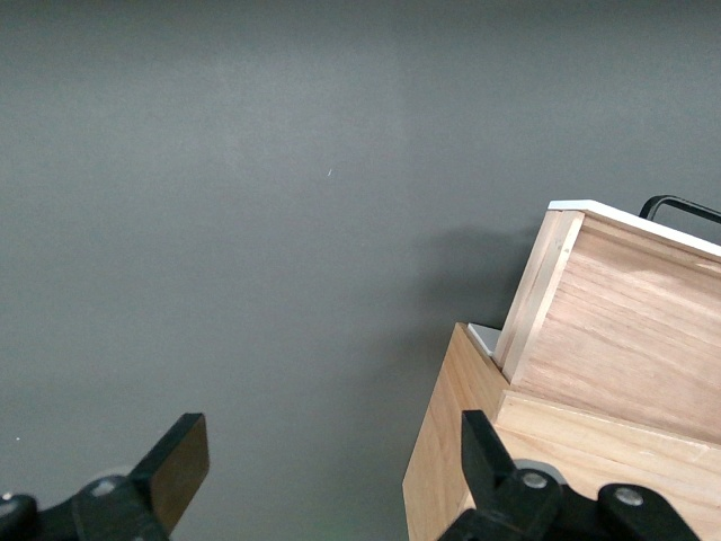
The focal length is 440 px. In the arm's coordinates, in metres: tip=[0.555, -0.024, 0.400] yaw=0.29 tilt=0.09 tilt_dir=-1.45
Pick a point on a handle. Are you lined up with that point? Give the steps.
Handle: pixel (674, 202)
Spot straight below the gripper: (360, 268)
Offset right in the picture ≈ 0.300 m
Offset up in the picture ≈ 0.082 m
Picture right, in the arm's axes = (cos(yaw), sin(yaw)) = (cos(0.29), sin(0.29)) = (0.958, 0.286)
Picture up, in the arm's axes = (-sin(yaw), cos(yaw)) = (-0.286, 0.958)
Move = offset right × picture right + offset up × picture up = 0.300 × (0.958, 0.286) + 0.082 × (-0.286, 0.958) = (0.264, 0.164) m
Target = tip + move = (0.555, -0.024) + (0.264, 0.164) = (0.819, 0.140) m
Length of the move = √(0.264² + 0.164²) = 0.311 m
Lined up (within 0.02 m)? 0.311 ≥ 0.02, so no
